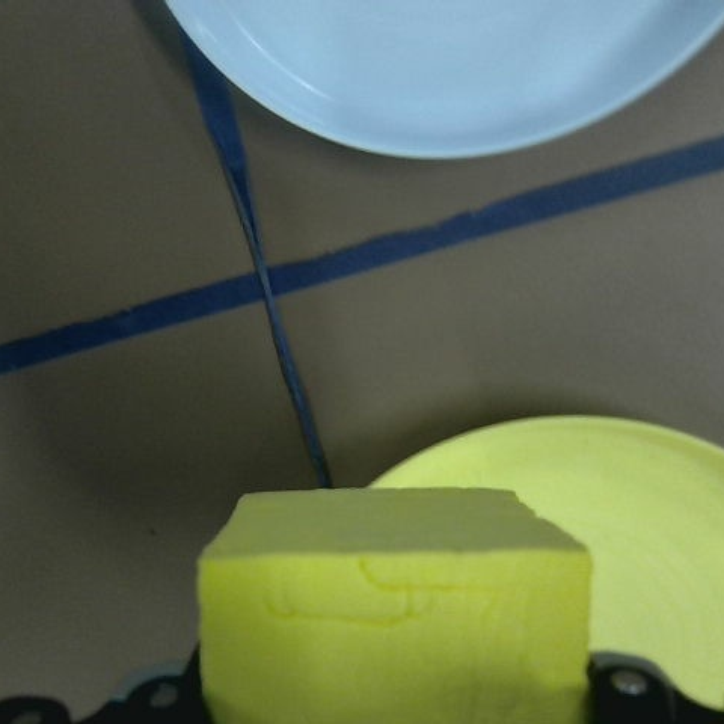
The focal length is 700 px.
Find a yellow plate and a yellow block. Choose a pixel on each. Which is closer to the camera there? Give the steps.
Yellow plate: at (662, 536), depth ≈ 23.6 cm
Yellow block: at (394, 602), depth ≈ 11.2 cm
Depths: 11.2 < 23.6
Closer to the camera: yellow block
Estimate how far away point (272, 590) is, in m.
0.113
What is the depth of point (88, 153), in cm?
23.5
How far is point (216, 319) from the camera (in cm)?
24.1
